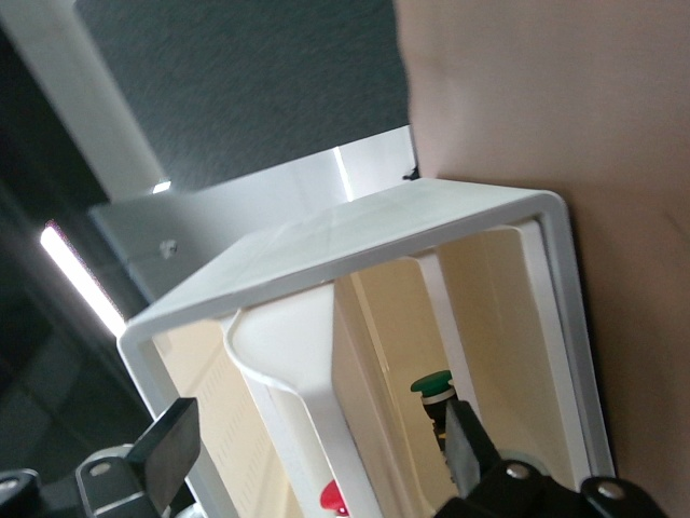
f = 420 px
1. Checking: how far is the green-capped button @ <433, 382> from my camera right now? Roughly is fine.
0.33 metres
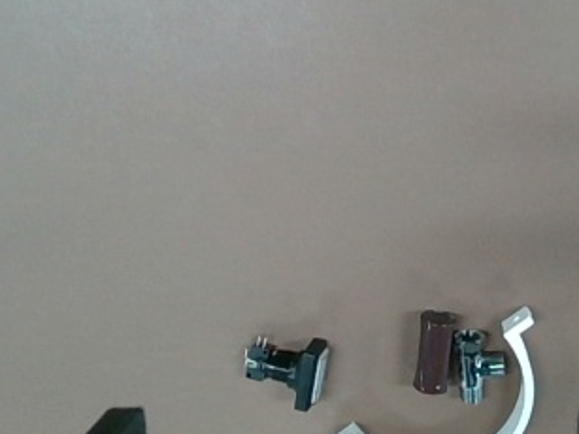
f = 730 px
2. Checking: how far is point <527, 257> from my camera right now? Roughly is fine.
0.57 metres
